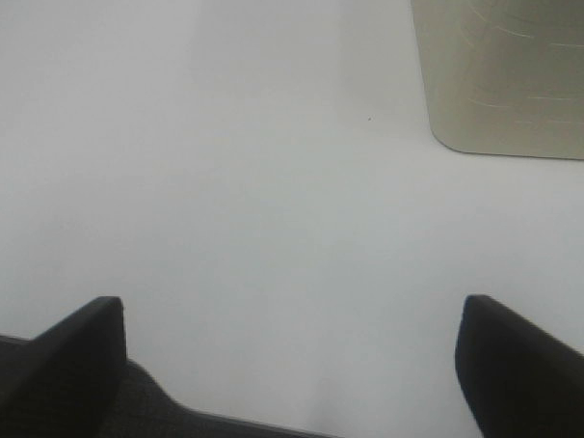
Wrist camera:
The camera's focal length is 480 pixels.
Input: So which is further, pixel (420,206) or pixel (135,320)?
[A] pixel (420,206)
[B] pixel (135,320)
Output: A
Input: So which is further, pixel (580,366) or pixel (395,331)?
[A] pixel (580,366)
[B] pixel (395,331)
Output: B
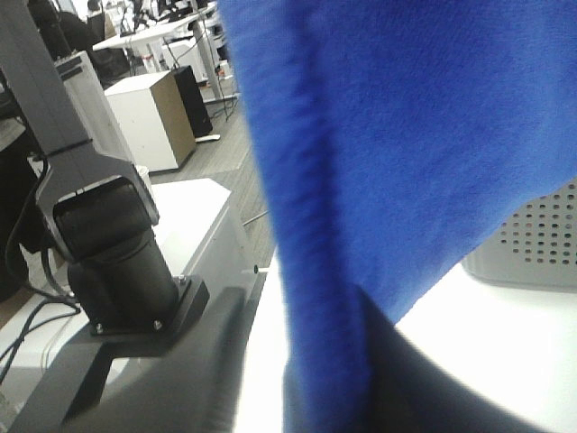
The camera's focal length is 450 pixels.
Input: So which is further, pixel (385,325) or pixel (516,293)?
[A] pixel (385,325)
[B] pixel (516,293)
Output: B
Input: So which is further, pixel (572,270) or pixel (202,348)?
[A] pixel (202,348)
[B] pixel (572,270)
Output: B
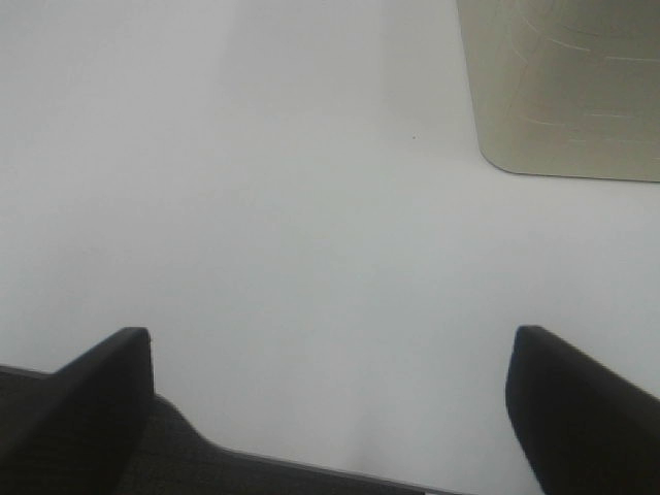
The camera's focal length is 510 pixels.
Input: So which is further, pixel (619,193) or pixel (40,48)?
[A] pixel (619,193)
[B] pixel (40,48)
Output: B
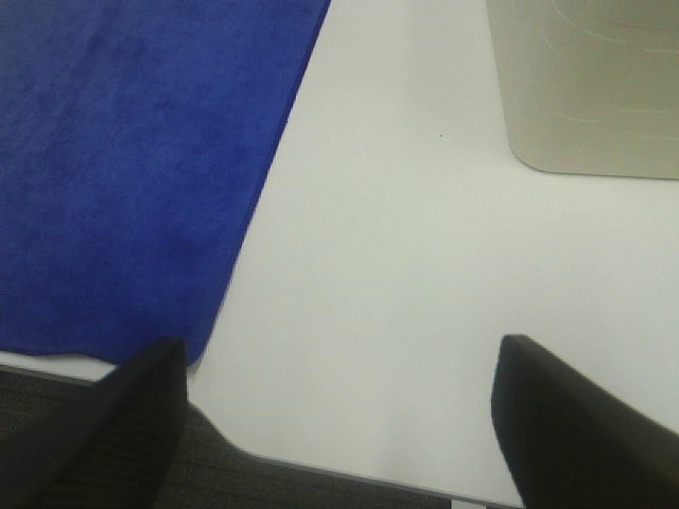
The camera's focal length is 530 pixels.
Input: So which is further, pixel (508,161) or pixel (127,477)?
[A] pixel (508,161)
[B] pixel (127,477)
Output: A
